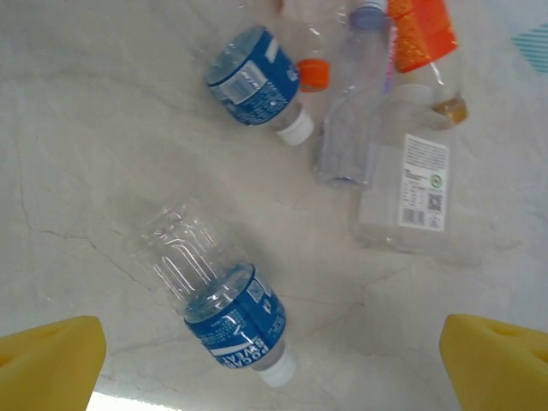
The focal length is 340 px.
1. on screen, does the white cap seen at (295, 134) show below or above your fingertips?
The white cap seen at (295, 134) appears above the fingertips in the photo.
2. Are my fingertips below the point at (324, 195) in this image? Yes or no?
Yes.
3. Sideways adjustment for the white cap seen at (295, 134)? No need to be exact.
Probably 0.02 m to the right.
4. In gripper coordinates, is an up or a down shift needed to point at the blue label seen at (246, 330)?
You'd move down.
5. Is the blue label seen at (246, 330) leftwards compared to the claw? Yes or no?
Yes.
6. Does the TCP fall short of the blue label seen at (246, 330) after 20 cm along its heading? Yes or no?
No.
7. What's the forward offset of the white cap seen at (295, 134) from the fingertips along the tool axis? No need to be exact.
About 0.21 m.
